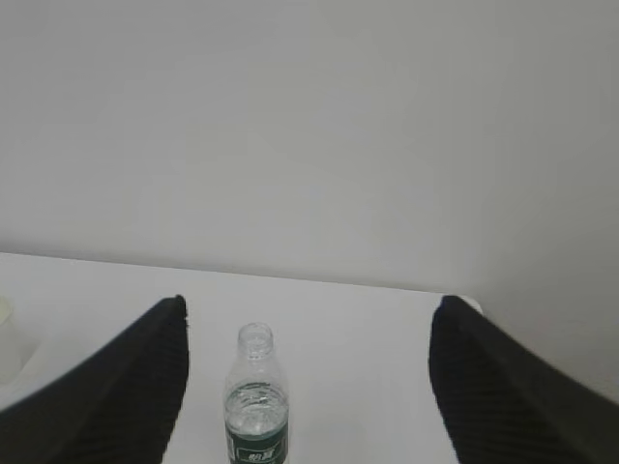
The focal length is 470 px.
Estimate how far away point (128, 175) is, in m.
0.650
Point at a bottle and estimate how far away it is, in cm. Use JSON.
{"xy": [256, 402], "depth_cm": 36.9}
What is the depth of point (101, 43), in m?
0.549
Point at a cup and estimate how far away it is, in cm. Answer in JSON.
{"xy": [10, 343], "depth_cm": 50.8}
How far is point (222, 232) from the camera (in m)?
0.689
